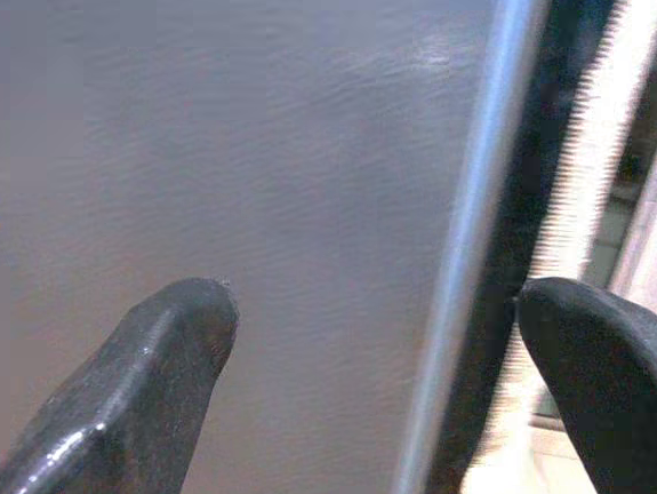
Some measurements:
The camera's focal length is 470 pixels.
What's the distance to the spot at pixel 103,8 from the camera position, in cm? 13.1 cm.
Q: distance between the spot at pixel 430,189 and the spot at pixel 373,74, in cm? 3.8 cm.
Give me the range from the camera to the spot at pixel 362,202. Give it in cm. 14.4 cm.
